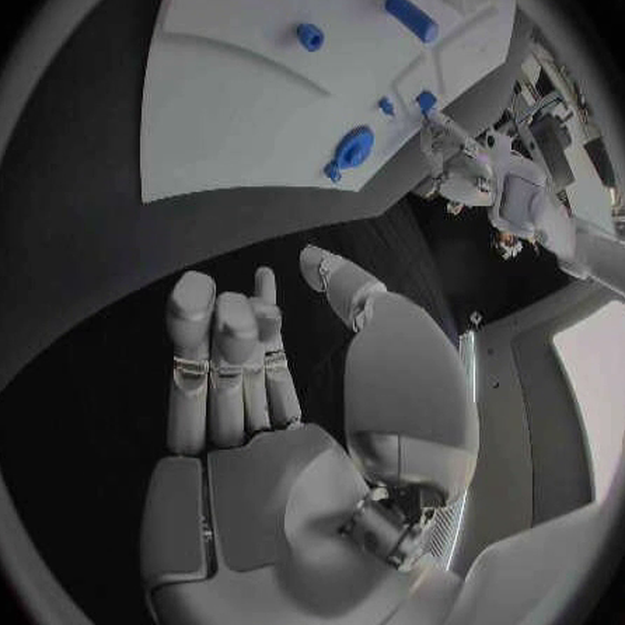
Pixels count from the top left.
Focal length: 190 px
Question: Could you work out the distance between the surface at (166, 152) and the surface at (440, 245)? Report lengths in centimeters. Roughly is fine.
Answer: Just about 338 cm.

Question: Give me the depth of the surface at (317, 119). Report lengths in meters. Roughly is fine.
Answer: Around 0.16 m.

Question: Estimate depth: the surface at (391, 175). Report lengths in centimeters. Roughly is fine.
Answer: About 43 cm from the camera.

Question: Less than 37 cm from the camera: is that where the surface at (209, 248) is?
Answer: Yes

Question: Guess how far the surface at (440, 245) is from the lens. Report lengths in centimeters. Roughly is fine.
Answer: About 258 cm from the camera.

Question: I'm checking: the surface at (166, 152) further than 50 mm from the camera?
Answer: Yes

